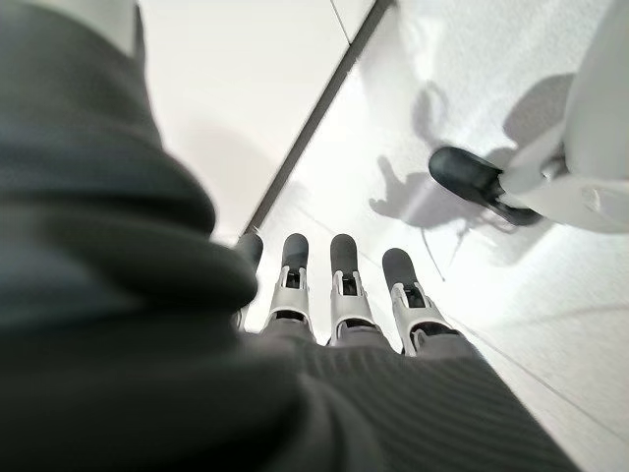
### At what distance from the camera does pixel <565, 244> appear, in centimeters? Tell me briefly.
The camera sees pixel <565, 244> at a depth of 45.0 centimeters.

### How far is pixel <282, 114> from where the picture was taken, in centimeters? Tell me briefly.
Pixel <282, 114> has a depth from the camera of 48.6 centimeters.

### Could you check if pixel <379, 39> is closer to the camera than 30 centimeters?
No.

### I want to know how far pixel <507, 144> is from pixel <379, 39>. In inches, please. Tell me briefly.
Straight-line distance, pixel <507, 144> to pixel <379, 39>: 12.3 inches.

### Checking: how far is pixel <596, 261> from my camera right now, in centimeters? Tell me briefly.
From the lens, pixel <596, 261> is about 43.0 centimeters away.

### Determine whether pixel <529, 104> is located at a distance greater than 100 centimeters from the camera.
No.

